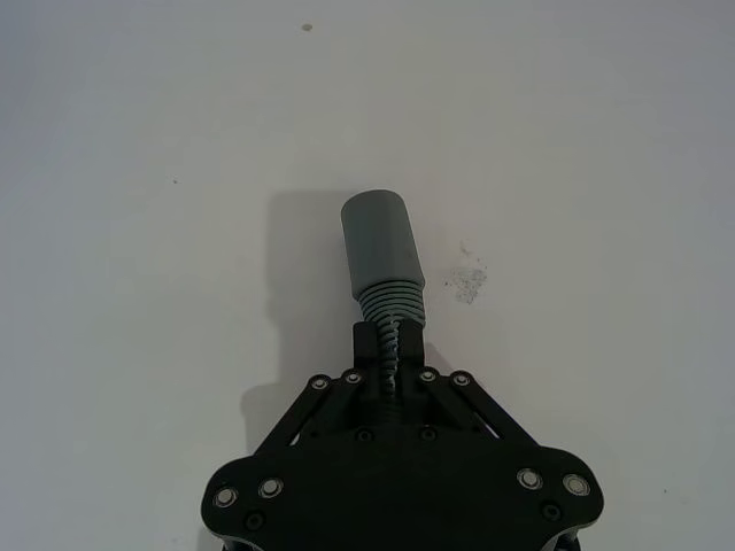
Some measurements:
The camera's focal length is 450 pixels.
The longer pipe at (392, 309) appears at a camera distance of 0.170 m.
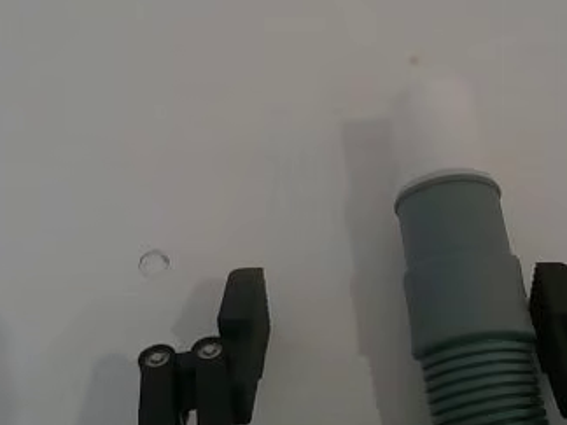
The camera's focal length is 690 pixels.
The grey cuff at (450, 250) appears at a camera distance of 0.156 m.
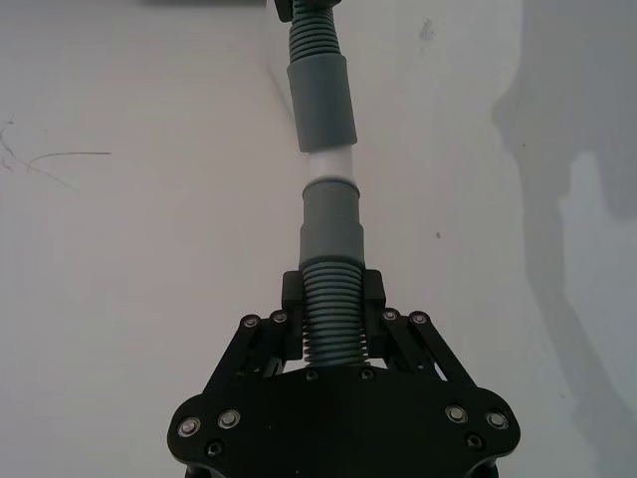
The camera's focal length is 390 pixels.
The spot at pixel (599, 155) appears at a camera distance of 0.223 m.
